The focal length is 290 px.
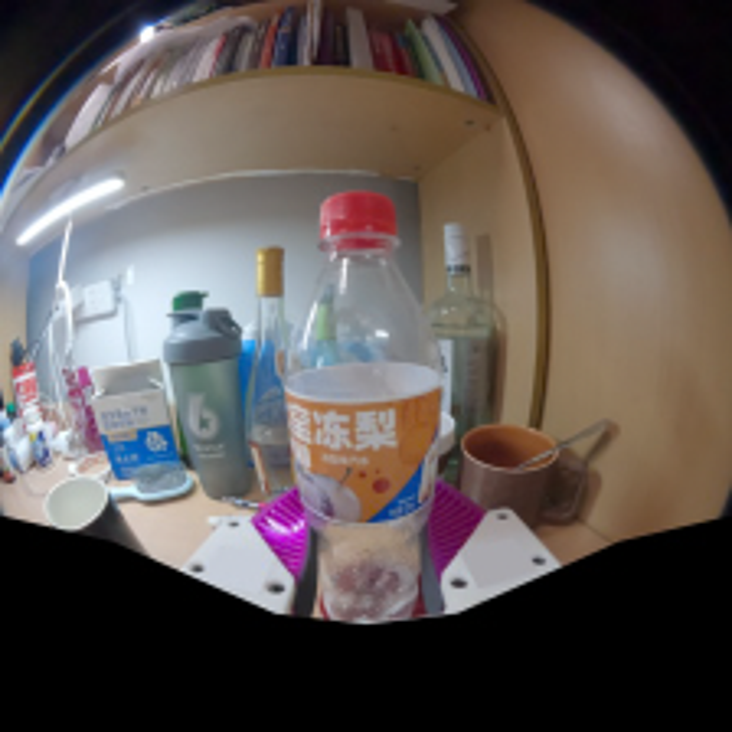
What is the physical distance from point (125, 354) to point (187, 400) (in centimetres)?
40.7

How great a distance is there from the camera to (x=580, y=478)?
0.664 feet

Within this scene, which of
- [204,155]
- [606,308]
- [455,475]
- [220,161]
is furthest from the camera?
[220,161]

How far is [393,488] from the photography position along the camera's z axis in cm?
8.3

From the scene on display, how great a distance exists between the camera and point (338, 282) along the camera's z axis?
0.279ft

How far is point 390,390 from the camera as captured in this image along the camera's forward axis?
0.254 ft

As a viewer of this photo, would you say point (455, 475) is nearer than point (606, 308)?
No

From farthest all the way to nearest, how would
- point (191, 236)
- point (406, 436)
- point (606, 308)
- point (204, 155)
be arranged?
point (191, 236) > point (204, 155) > point (606, 308) > point (406, 436)

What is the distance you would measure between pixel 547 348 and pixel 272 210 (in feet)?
1.759

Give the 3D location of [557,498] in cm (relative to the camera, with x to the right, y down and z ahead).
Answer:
(20.5, 14.5, 23.1)

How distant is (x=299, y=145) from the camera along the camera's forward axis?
0.349 metres

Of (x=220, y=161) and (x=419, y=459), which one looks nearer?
(x=419, y=459)

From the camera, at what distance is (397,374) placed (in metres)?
0.078

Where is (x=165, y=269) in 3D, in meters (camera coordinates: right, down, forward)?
(-0.426, -0.199, 0.460)

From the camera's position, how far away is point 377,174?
487mm

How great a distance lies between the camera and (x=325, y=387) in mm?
78

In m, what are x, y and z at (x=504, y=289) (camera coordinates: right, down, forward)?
(0.169, -0.093, 0.315)

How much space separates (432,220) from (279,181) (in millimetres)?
321

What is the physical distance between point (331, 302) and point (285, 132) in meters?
0.402

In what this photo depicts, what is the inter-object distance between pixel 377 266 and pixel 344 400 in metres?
0.043

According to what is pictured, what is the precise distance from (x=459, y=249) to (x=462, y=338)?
0.347ft

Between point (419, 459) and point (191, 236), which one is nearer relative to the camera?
point (419, 459)

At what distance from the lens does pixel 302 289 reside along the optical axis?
53.6 centimetres
